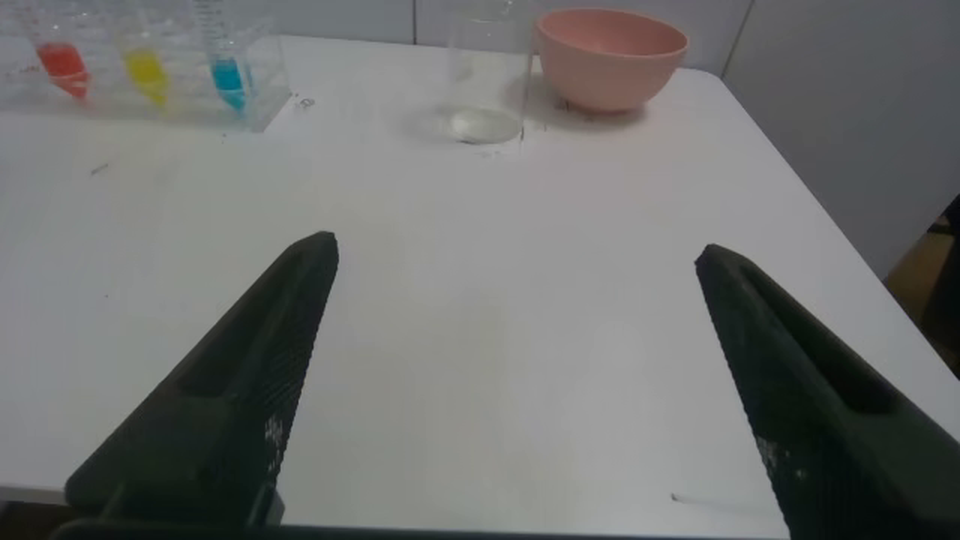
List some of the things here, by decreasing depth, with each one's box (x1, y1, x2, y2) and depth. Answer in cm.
- test tube: [99, 0, 170, 108]; 43.2 cm
- pink bowl: [537, 9, 688, 112]; 42.6 cm
- test tube: [4, 0, 90, 99]; 41.1 cm
- clear plastic tube rack: [0, 0, 290, 130]; 40.4 cm
- clear glass beaker: [446, 0, 532, 144]; 39.0 cm
- test tube: [190, 0, 246, 112]; 38.5 cm

